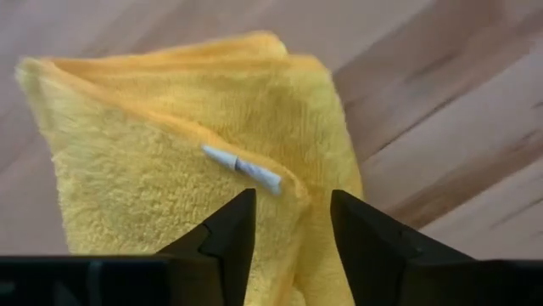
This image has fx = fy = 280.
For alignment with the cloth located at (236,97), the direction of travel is left.
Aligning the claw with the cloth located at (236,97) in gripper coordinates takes 0.027 m to the left and 0.037 m up.
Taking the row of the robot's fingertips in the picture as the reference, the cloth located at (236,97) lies above it.
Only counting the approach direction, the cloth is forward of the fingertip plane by 0.030 m.
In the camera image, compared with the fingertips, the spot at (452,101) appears higher.
